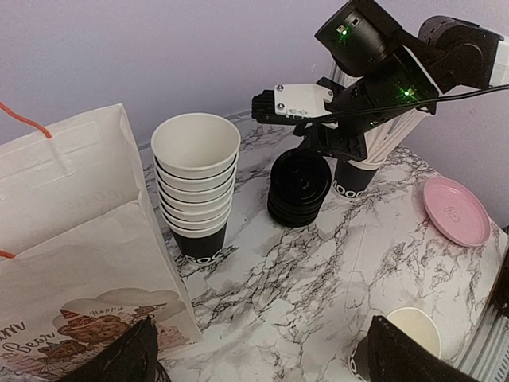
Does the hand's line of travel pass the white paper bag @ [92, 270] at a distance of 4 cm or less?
No
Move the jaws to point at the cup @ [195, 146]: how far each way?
Jog 7.2 cm to the left and 1.8 cm up.
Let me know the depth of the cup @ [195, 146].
Estimated at 28.4 cm.
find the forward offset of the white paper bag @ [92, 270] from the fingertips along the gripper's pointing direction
The white paper bag @ [92, 270]: 3.4 cm.
